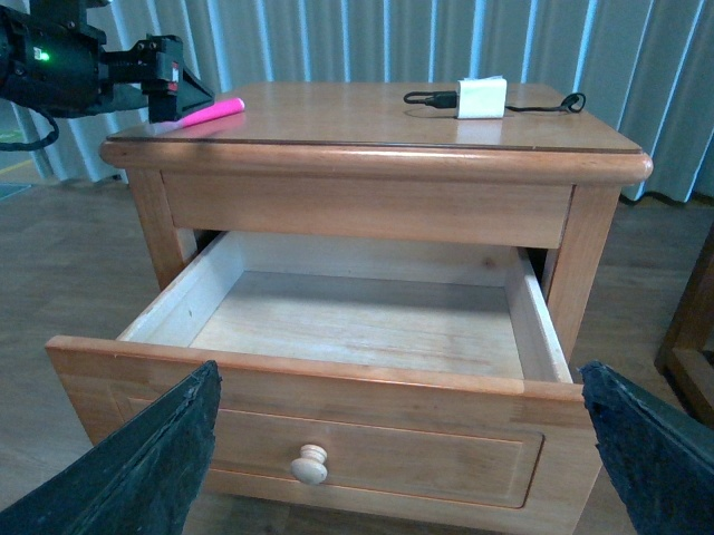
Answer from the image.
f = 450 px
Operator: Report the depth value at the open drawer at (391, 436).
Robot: 11.4 in
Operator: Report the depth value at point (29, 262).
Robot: 50.9 in
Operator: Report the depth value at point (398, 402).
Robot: 10.7 in
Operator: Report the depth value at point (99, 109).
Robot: 13.5 in
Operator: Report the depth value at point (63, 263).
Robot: 50.5 in
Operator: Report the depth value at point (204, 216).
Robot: 17.3 in
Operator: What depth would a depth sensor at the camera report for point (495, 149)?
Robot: 14.2 in
